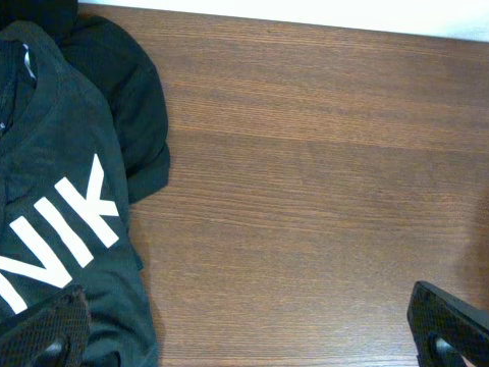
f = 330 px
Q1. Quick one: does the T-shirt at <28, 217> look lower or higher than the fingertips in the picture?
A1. Higher.

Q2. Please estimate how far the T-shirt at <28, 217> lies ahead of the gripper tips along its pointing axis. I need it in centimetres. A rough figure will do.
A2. About 21 cm.

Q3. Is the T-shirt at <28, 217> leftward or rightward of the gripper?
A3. Left.

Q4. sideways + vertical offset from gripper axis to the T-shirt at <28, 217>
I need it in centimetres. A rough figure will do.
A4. Left 23 cm, then down 11 cm.

